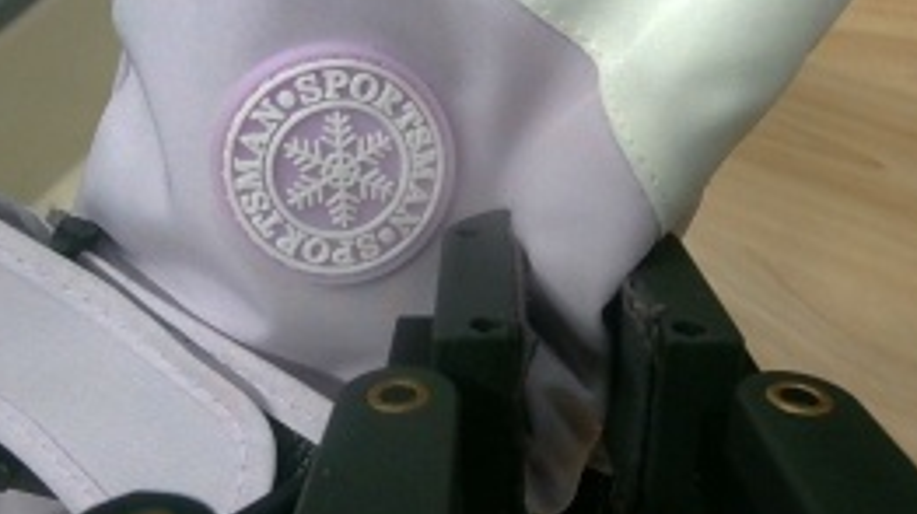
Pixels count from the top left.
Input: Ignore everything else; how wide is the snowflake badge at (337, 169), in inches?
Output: About 1.1 inches.
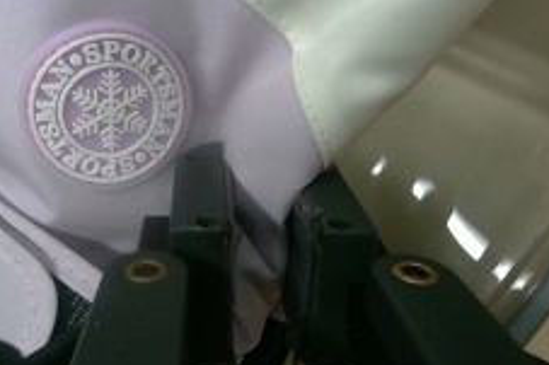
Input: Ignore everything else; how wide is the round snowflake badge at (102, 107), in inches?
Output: About 1.1 inches.
